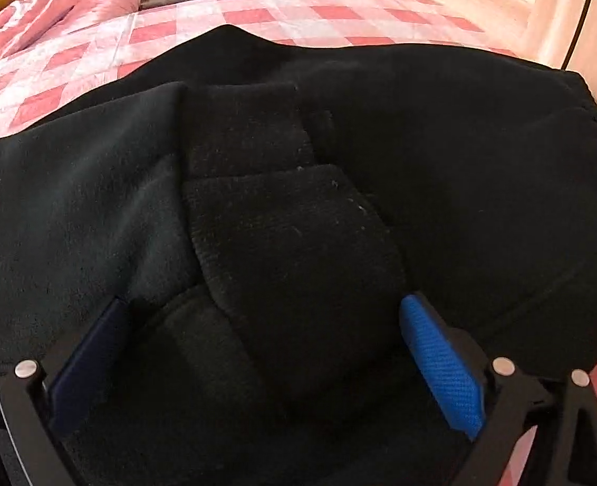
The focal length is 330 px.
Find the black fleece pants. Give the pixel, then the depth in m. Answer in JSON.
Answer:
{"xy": [451, 158], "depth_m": 0.152}

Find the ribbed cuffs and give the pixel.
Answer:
(292, 242)

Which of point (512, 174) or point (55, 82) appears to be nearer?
point (512, 174)

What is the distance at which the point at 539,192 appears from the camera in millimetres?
145

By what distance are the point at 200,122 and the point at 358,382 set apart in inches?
4.58

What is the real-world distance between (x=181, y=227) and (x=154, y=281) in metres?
0.020

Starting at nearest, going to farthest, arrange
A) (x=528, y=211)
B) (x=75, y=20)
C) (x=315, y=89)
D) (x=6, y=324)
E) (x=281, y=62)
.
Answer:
(x=6, y=324) → (x=528, y=211) → (x=315, y=89) → (x=281, y=62) → (x=75, y=20)

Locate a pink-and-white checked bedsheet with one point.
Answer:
(213, 20)

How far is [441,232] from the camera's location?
0.427 ft

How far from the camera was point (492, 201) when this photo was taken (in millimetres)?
140

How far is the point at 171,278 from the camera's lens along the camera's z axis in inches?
3.85

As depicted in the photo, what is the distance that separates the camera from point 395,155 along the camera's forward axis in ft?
0.491

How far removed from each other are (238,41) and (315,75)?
6.5 cm

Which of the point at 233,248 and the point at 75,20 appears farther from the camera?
the point at 75,20

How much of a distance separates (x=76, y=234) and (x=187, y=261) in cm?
5.3

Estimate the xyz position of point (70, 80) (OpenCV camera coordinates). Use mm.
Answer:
(-195, -137, 203)

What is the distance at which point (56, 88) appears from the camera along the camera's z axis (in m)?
0.198

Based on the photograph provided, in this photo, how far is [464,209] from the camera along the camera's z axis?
0.447 ft

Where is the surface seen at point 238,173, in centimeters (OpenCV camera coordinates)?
(-2.2, -2.5, 11.6)

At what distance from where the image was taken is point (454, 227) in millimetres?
132
